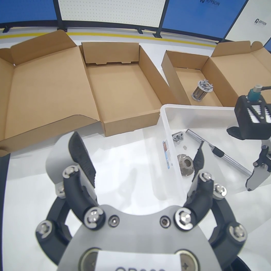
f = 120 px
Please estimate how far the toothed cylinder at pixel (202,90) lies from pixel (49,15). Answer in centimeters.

Somewhere around 189.8 cm.

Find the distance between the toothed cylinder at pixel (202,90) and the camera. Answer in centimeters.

The depth is 40.0 cm.

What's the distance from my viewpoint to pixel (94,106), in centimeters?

28.3 cm from the camera.

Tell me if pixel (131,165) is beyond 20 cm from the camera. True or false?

true

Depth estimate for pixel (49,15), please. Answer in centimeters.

About 124.7 cm.

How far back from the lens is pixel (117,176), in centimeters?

Looks like 27.7 cm.

